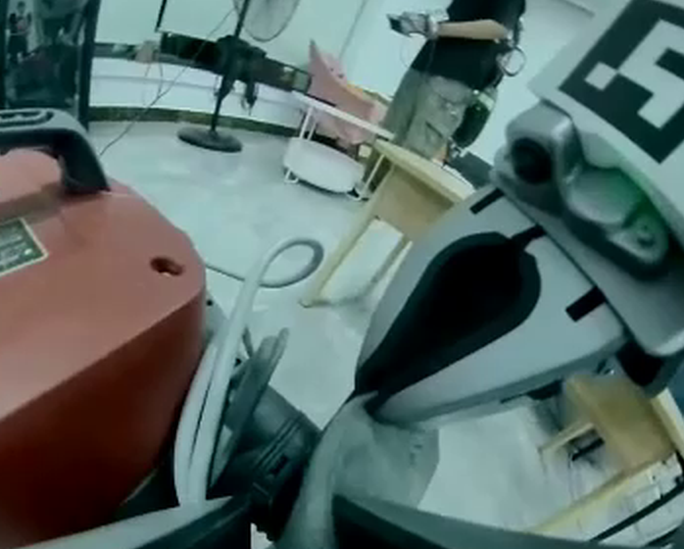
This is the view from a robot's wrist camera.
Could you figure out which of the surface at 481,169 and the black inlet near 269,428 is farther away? The surface at 481,169 sits farther back.
